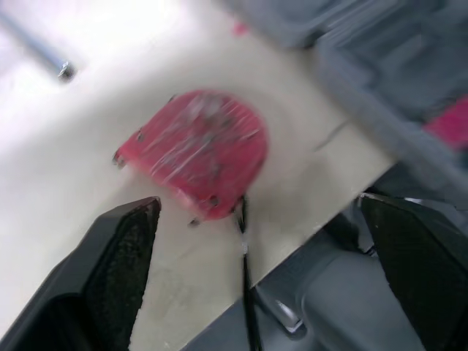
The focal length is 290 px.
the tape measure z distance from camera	128mm
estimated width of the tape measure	57mm
